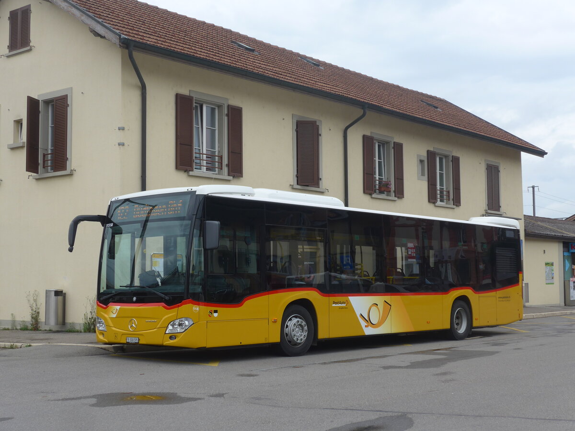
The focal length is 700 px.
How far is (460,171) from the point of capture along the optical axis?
26.1m

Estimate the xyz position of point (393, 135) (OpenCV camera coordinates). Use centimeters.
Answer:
(355, -267, 2331)

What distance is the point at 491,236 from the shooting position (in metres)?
16.8

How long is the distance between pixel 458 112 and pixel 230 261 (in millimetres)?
21027

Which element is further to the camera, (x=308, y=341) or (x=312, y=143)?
(x=312, y=143)

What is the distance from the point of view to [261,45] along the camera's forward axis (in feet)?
75.6

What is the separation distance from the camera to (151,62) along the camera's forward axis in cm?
1634

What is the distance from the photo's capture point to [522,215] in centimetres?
2942

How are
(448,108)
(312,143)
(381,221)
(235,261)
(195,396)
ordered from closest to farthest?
(195,396) → (235,261) → (381,221) → (312,143) → (448,108)

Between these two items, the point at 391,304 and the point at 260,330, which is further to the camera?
the point at 391,304

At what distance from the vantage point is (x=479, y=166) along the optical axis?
2723 cm

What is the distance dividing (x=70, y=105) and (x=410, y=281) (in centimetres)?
904

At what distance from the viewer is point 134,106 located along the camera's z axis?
15867 millimetres

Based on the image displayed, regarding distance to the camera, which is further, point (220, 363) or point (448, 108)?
point (448, 108)

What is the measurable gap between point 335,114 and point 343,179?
200 centimetres

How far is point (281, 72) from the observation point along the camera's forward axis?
1959 centimetres

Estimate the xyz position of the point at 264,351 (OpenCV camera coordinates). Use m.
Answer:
(-0.42, 2.48, 12.75)

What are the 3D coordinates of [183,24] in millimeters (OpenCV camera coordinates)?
(-2969, -5453, 19875)

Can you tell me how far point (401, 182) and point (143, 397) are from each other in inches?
667

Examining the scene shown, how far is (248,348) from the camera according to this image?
13.7 m

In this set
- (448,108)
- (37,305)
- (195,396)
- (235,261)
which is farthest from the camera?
(448,108)

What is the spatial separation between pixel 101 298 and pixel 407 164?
578 inches

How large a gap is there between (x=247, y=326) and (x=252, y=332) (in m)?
0.15
